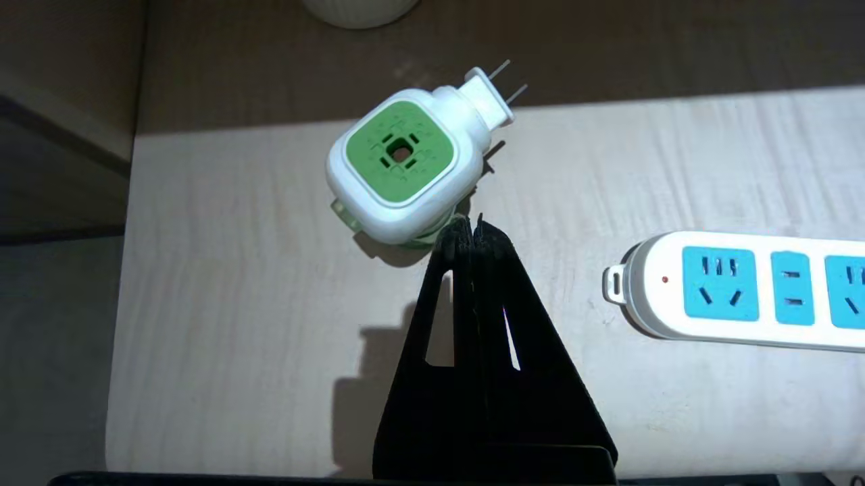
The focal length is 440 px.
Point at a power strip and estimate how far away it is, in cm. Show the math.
Pixel: (707, 285)
Edge pixels: (732, 340), (739, 234)
Size in pixels = √((739 − 732)² + (340 − 234)²) = 106 px
True size ≈ 5.0 cm
Depth = focal length × true size ÷ size in pixels = 440 × 5.0 ÷ 106 = 20.8 cm
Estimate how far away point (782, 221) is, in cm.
23.5
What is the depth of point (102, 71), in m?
0.246
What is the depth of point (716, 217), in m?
0.238
